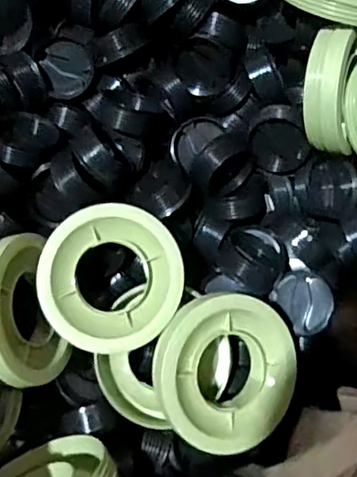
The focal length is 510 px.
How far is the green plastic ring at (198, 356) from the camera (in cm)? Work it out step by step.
Opposite edges: (225, 294), (225, 456)
Physical size ≈ 15.0 cm
Size in the image = 456 - 294 = 162 px
Distance = focal length · physical size / size in the image = 510 · 15.0 / 162 = 47.2 cm
